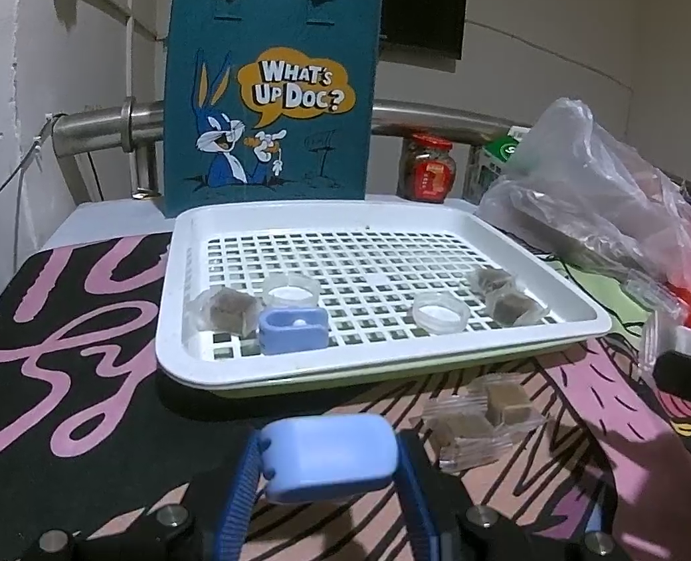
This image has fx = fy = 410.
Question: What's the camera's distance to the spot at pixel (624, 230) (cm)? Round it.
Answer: Maybe 43 centimetres.

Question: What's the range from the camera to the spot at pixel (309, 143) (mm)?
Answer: Roughly 495 millimetres.

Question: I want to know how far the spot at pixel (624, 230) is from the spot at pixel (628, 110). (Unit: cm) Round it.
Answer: 239 centimetres

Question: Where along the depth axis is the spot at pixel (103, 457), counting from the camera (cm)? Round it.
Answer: Close to 16 centimetres.

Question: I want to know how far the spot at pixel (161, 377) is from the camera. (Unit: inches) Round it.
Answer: About 9 inches from the camera.

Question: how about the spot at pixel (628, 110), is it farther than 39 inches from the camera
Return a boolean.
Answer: true

